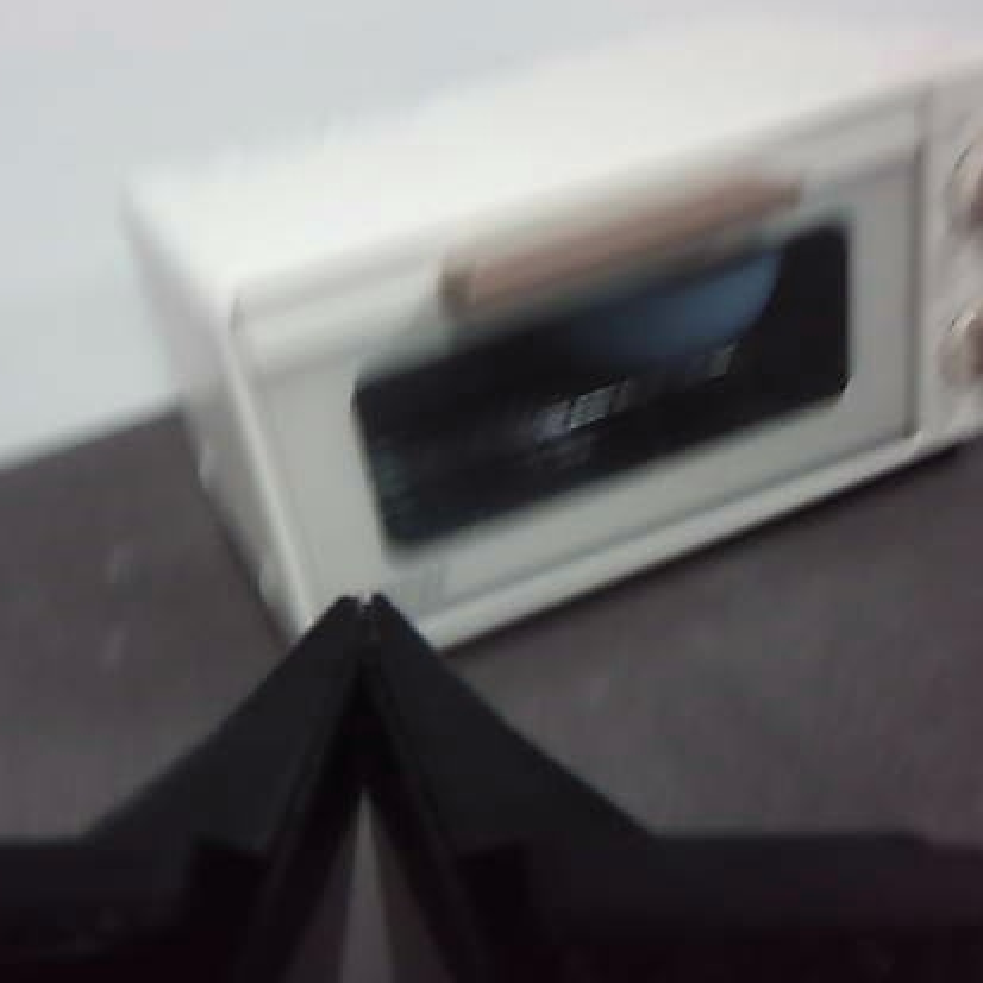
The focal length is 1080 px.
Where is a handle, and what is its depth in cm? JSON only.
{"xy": [477, 282], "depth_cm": 36.9}
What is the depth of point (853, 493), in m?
0.536
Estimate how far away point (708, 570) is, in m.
0.504
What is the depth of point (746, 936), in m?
0.052
